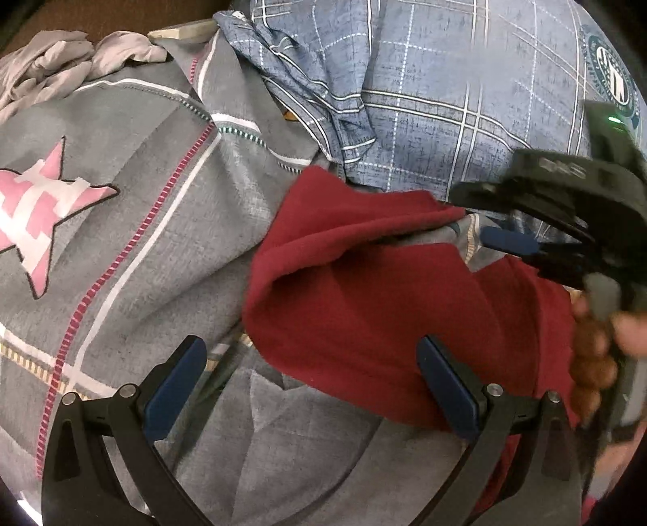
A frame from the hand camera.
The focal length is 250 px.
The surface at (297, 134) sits 7.9 inches from the camera.
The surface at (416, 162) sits 9.6 inches from the camera.
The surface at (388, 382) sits 3.9 inches from the camera.
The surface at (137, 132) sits 4.5 inches from the camera.
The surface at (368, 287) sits 5.8 inches from the camera.
